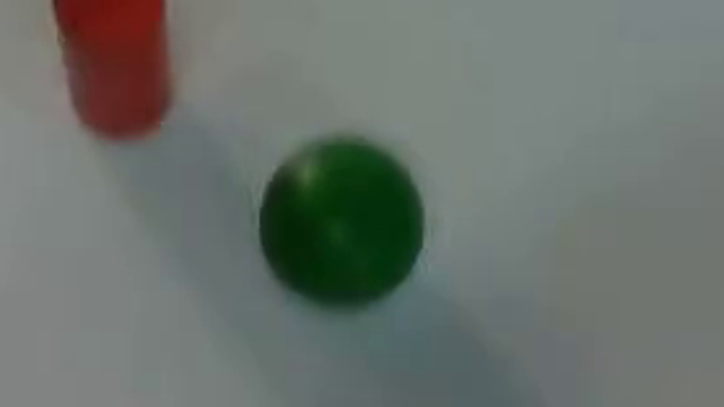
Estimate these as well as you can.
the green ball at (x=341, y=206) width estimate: 4cm
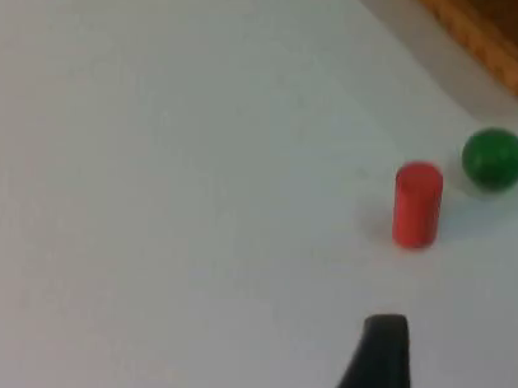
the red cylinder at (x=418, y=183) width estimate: 3cm
